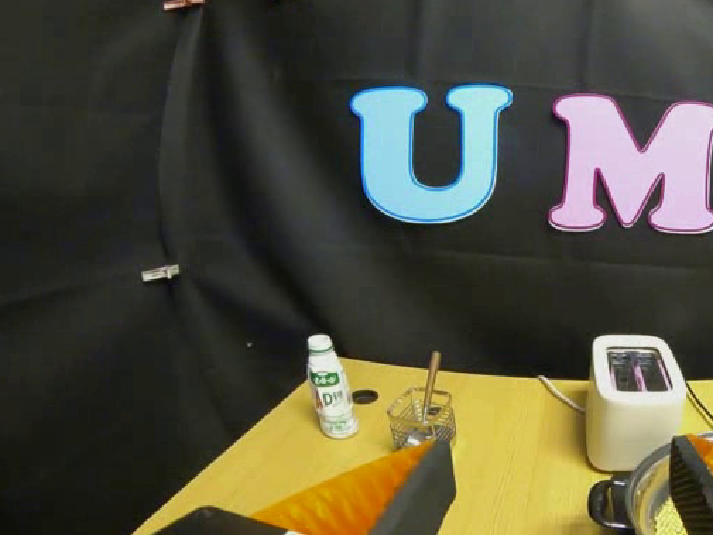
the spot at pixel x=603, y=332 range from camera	35 in.
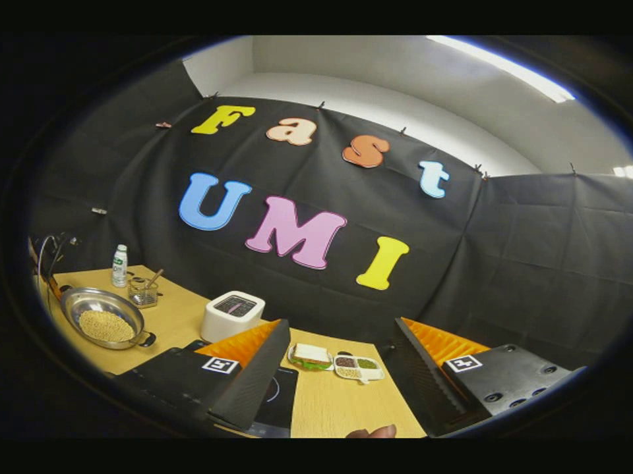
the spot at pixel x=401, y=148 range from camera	34 in.
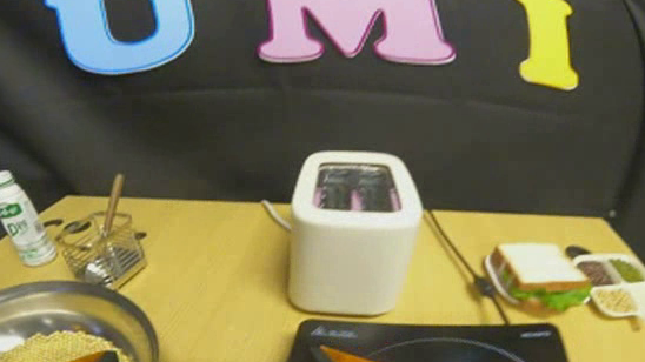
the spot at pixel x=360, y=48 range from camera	25 in.
